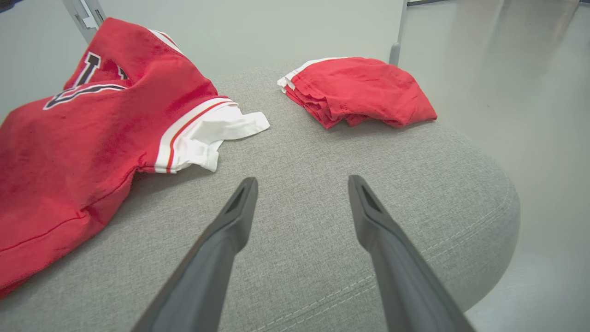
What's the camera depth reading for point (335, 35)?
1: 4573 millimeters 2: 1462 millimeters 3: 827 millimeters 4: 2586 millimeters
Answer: 3
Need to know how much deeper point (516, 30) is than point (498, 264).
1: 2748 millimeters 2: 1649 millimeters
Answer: 2
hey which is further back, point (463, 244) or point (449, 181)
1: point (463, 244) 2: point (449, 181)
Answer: 2
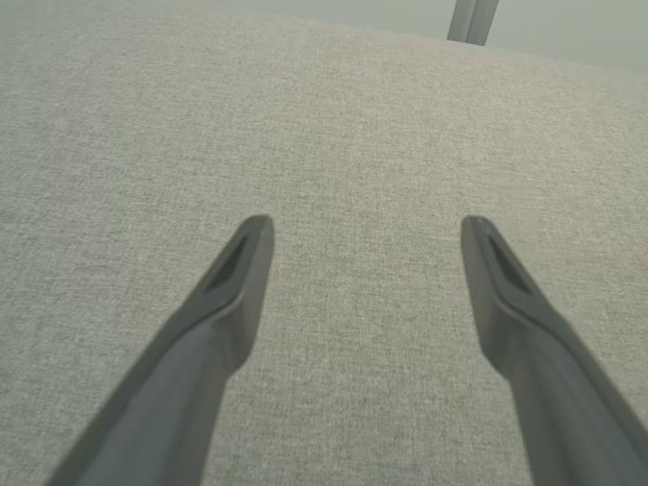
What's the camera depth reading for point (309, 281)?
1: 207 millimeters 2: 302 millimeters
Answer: 1
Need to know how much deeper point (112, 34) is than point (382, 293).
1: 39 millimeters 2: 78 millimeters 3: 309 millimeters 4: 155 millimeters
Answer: 4
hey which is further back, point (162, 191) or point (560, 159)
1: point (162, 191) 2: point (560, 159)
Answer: 2
